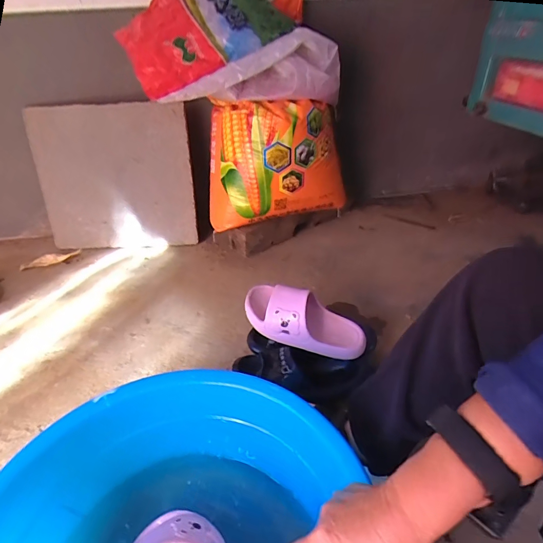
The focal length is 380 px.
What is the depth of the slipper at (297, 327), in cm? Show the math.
Edge pixels: (244, 302), (365, 337)
Physical span across the view: about 25.0 cm
Apparent span = sqrt((365 - 244)^2 + (337 - 302)^2) = 126 px
Depth = focal length * physical span / apparent span = 380 * 25.0 / 126 = 75.4 cm
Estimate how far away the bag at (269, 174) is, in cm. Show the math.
Edge pixels: (209, 167), (341, 167)
Physical span across the view: about 37.0 cm
Apparent span = 341 - 209 = 132 px
Depth = focal length * physical span / apparent span = 380 * 37.0 / 132 = 106.5 cm
